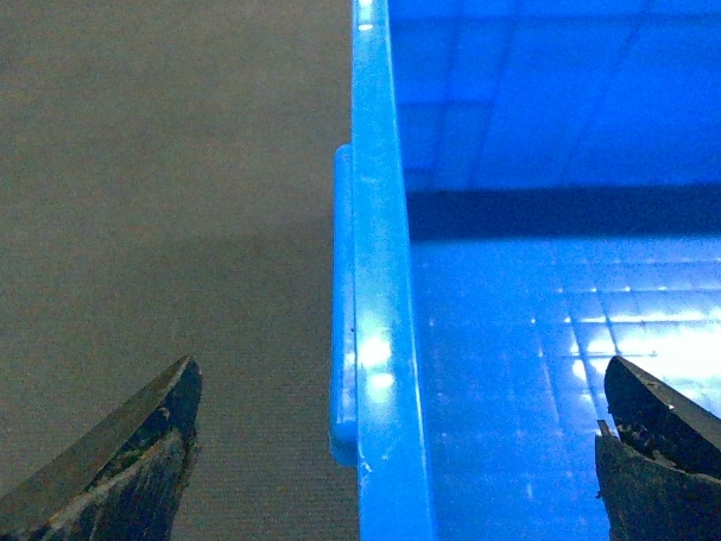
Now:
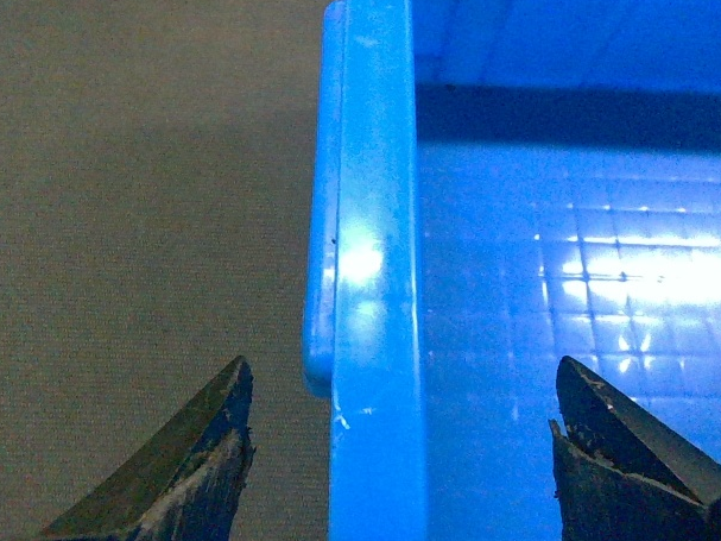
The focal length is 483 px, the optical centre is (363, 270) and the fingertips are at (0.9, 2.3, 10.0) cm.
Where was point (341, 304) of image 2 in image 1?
[361, 377]
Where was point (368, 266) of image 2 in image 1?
[380, 348]
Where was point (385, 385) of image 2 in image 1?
[397, 437]
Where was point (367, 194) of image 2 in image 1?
[375, 293]
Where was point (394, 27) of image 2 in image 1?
[389, 168]
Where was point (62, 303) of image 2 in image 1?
[101, 403]
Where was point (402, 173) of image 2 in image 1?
[400, 276]
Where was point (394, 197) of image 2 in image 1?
[396, 295]
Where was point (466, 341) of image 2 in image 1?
[475, 422]
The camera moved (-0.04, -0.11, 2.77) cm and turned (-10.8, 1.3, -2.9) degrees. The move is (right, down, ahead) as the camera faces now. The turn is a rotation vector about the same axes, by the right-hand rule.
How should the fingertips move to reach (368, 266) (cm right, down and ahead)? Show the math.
In image 1: (380, 348)
Lens distortion: small
Without the rotation = (380, 348) rotated by (10.8, -1.3, 2.9) degrees = (367, 257)
Parallax in y = 257 - 266 = -9 px, too small to triangulate
Depth by eye ~ 8.3 cm
Right of the camera = (x - centre x) * depth / focal length = (368 - 363) * 8.3 / 483 = 0.1 cm
Down from the camera = (y - centre y) * depth / focal length = (266 - 270) * 8.3 / 483 = -0.1 cm
From the fingertips = (right, down, depth) - fingertips = (0.1, -0.1, 8.3) - (0.9, 2.3, 10.0) = (-0.8, -2.4, -1.7) cm
Between the fingers? no
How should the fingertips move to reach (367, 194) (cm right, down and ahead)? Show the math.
In image 1: (375, 293)
Lens distortion: small, but the shift is too small to rely on once the turn is undone
Depth by eye ~ 8.7 cm
Right of the camera = (x - centre x) * depth / focal length = (367 - 363) * 8.7 / 483 = 0.1 cm
Down from the camera = (y - centre y) * depth / focal length = (194 - 270) * 8.7 / 483 = -1.4 cm
From the fingertips = (right, down, depth) - fingertips = (0.1, -1.4, 8.7) - (0.9, 2.3, 10.0) = (-0.8, -3.7, -1.3) cm
Between the fingers? no
